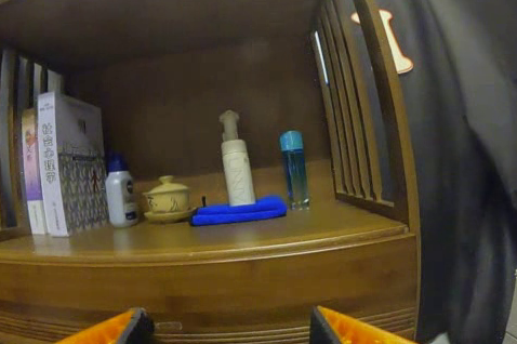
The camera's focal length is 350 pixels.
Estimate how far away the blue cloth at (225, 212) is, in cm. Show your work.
True span ≈ 14.4 cm
Edges: (193, 216), (286, 205)
Apparent span = √((286 − 193)² + (216 − 205)²) = 94 px
Distance = focal length × true span / apparent span = 350 × 14.4 / 94 = 53.6 cm
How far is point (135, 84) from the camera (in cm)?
73.4
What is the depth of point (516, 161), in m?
0.782
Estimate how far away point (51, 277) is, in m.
0.320
